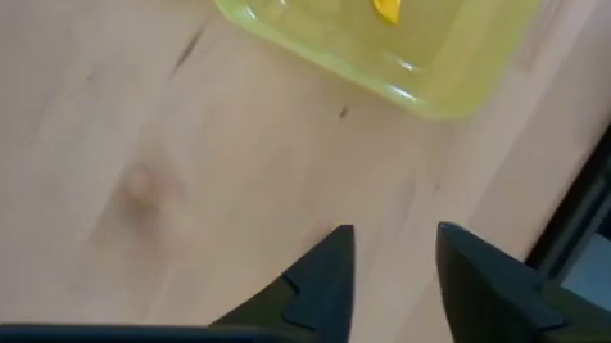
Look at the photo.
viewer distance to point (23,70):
22.2 cm.
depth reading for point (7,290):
24.3 cm.
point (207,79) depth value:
22.4 cm.
